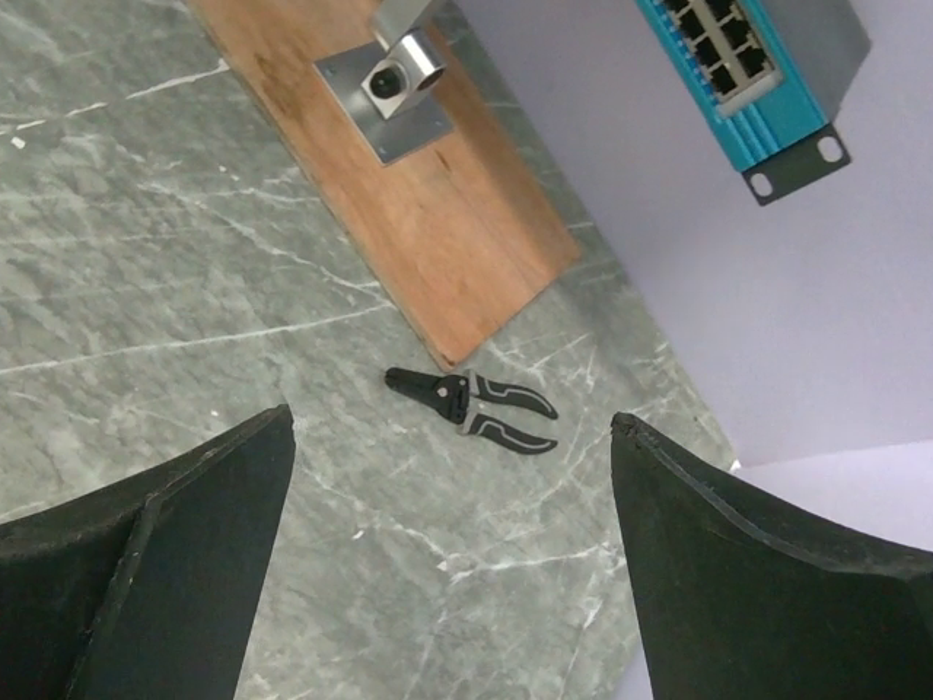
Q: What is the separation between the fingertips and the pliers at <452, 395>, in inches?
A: The gap is 14.6 in.
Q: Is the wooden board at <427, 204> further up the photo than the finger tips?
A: Yes.
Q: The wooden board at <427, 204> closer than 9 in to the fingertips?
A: no
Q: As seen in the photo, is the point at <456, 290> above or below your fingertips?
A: The point at <456, 290> appears above the fingertips in the photo.
